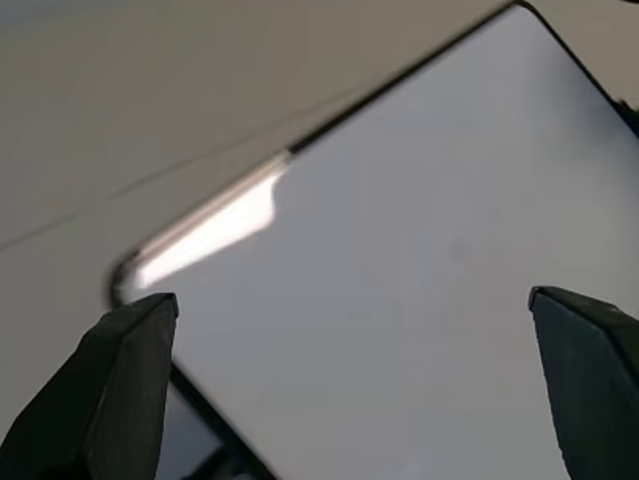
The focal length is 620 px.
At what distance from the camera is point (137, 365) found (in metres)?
0.101

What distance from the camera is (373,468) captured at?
0.634 feet

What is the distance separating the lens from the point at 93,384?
0.086 meters

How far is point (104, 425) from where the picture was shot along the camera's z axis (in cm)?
8.3

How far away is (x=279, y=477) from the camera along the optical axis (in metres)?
0.177

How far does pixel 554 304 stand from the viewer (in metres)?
0.111

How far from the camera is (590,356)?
3.80 inches

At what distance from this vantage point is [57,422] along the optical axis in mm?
80
